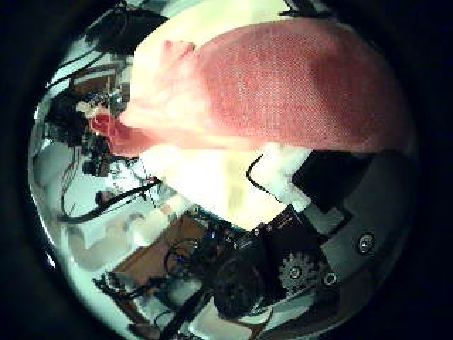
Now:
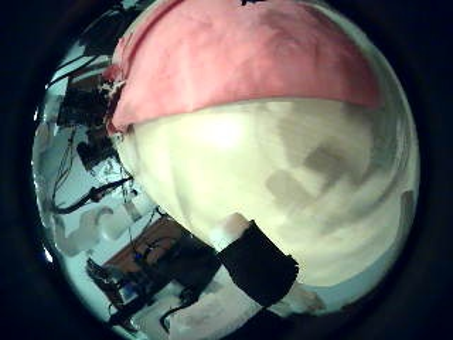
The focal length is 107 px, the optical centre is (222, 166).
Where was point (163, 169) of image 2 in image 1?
[235, 170]
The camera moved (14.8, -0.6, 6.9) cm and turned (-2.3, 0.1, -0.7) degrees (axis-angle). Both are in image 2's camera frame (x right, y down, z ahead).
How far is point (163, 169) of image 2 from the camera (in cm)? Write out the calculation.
Same point in image 1: (235, 170)
Lens distortion: too large to triangulate
Depth by eye ≈ 19.6 cm
